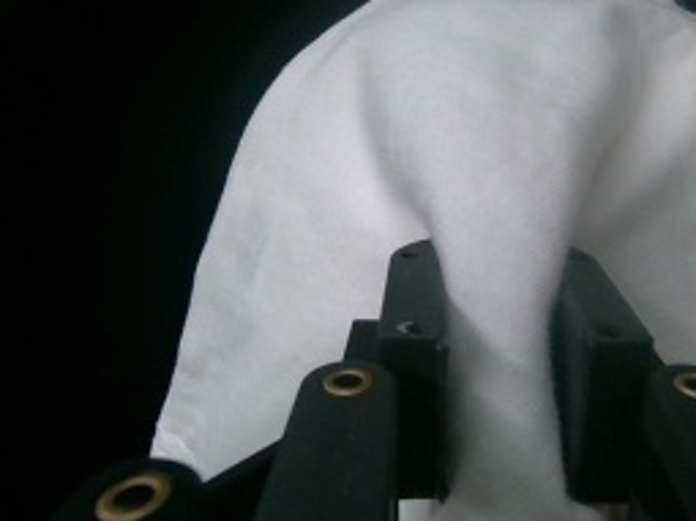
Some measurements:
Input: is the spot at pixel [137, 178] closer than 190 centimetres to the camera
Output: yes
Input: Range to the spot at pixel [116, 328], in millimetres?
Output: The depth is 1020 millimetres.
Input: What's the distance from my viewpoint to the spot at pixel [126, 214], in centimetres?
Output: Maybe 96.3 centimetres.
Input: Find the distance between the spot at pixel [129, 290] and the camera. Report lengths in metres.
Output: 1.010 metres from the camera.
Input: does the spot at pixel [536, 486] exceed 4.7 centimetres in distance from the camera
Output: yes
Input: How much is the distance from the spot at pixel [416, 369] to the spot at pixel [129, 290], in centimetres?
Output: About 100.1 centimetres.
